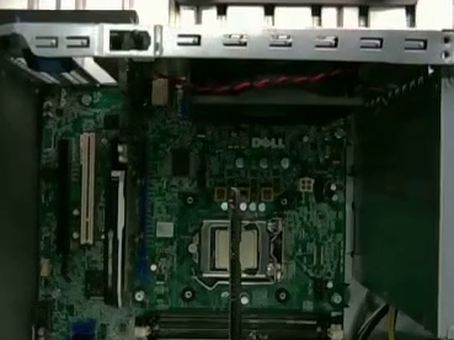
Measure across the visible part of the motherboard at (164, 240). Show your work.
Physical span ≈ 24.4 cm
Opposite edges: (41, 240), (345, 240)
Span in pixels = 345 - 41 = 304 px
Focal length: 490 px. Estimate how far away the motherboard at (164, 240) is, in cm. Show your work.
Depth = focal length * physical span / span in pixels = 490 * 24.4 / 304 = 39.3 cm
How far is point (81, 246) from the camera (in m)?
0.387
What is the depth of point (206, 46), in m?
0.234
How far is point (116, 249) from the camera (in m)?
0.319
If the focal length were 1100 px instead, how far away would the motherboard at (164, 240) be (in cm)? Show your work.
Depth = focal length * physical span / span in pixels = 1100 * 24.4 / 304 = 88.3 cm
